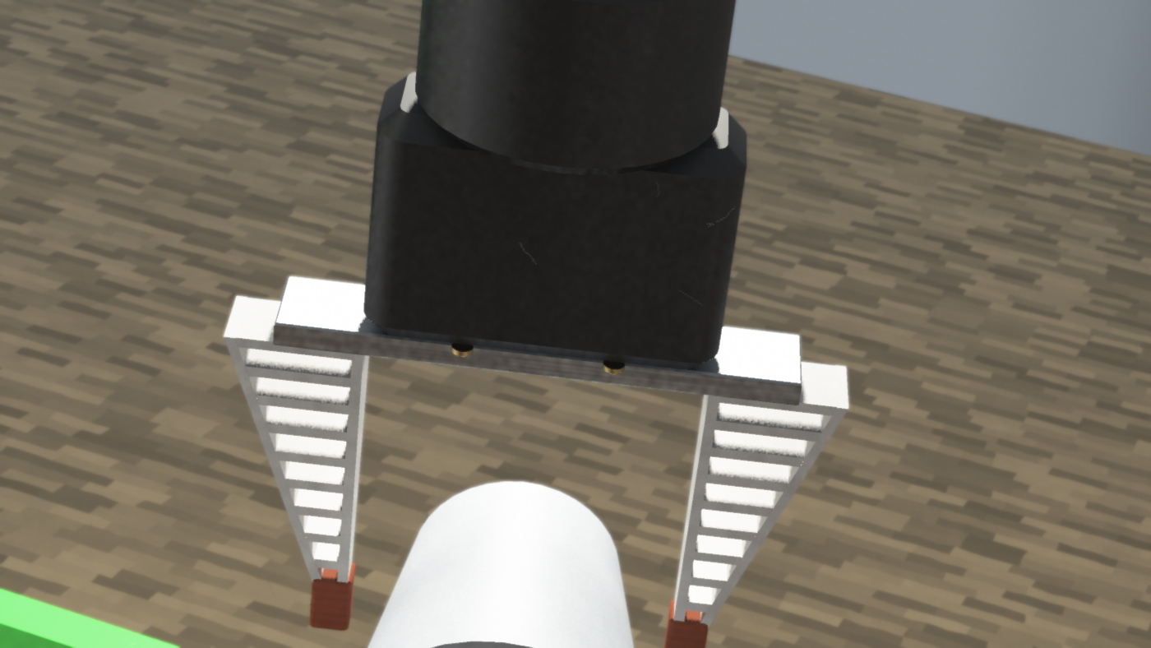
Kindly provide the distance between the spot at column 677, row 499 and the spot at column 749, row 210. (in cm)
103 cm
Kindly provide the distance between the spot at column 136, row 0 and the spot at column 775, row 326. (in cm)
157 cm
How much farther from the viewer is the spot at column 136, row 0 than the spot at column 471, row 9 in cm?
445 cm
